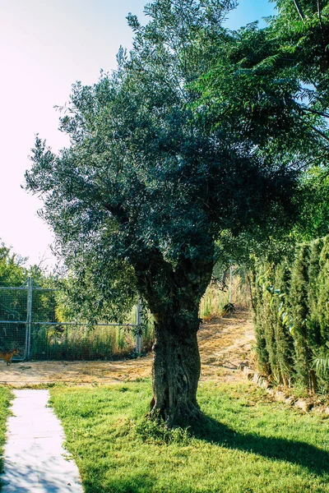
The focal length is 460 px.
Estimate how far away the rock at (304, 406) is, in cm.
702.3
